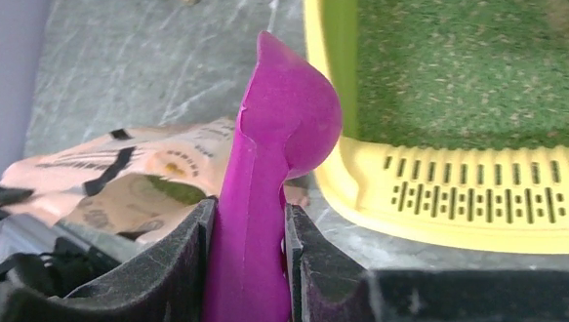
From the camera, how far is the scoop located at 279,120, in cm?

~17.4 centimetres

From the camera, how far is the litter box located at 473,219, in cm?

~32.6 centimetres

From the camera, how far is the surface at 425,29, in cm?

~41.2 centimetres

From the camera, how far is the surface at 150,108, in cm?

~63.0 centimetres

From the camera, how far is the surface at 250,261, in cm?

~11.8 centimetres

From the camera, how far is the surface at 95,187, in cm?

~32.6 centimetres

